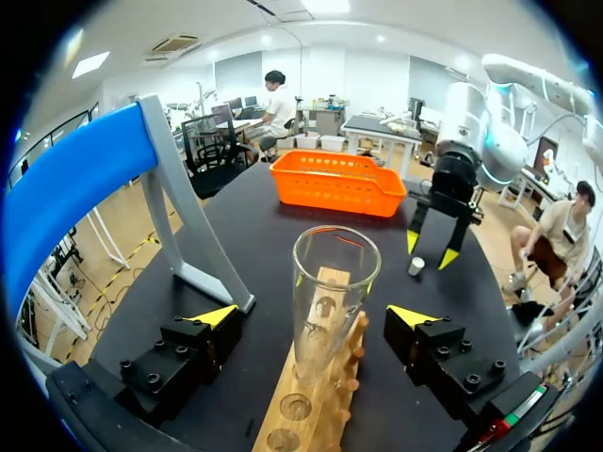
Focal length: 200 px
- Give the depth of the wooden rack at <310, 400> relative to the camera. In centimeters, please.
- ~14.1 centimeters
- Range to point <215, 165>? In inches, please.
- ~61.8 inches
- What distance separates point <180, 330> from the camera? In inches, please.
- ~2.6 inches
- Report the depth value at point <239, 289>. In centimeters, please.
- ~22.4 centimeters
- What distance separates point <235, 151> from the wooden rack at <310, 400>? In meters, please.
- ~1.700 meters
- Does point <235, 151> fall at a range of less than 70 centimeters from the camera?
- No
